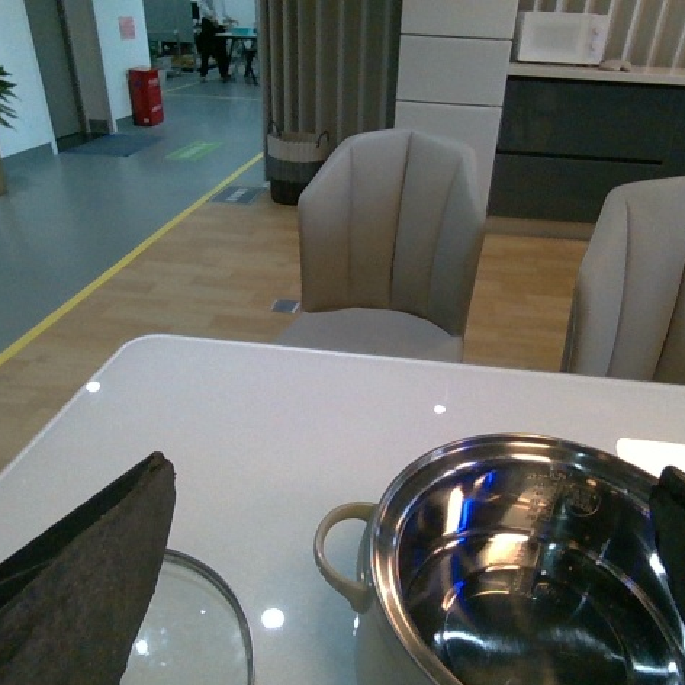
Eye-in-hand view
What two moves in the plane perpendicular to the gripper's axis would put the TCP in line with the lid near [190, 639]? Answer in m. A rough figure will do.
0.14 m left, then 0.34 m down
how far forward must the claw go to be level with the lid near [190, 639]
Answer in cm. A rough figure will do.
20 cm
